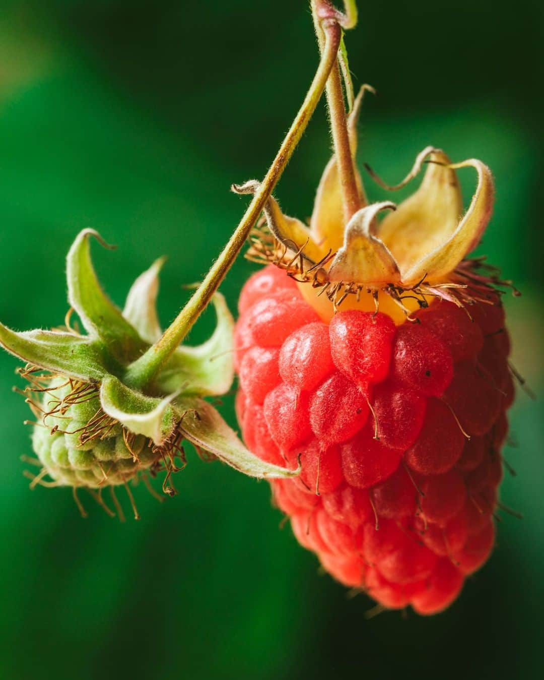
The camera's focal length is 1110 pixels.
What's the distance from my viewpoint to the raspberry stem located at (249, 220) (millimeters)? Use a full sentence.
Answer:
The estimated depth of the raspberry stem located at (249, 220) from the camera is 71 millimeters.
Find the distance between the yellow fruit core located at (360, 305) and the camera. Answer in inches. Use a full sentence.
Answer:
From the viewpoint of this photo, the yellow fruit core located at (360, 305) is 3.0 inches away.
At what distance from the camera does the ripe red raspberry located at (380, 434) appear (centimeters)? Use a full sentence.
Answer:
The distance from the camera to the ripe red raspberry located at (380, 434) is 7.3 centimeters.
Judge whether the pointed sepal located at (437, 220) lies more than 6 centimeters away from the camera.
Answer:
Yes
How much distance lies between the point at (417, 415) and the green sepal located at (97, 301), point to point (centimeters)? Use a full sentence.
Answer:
Between the point at (417, 415) and the green sepal located at (97, 301), the distance is 2.5 centimeters.
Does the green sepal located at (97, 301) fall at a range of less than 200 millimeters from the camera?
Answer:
Yes
